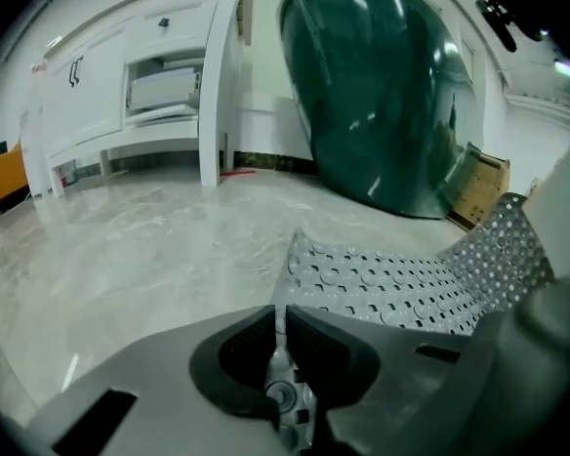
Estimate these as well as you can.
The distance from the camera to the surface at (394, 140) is 337 mm.
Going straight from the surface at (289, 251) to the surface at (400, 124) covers 459 mm.
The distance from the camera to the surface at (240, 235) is 226 mm.
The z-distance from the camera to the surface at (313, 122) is 450 mm.
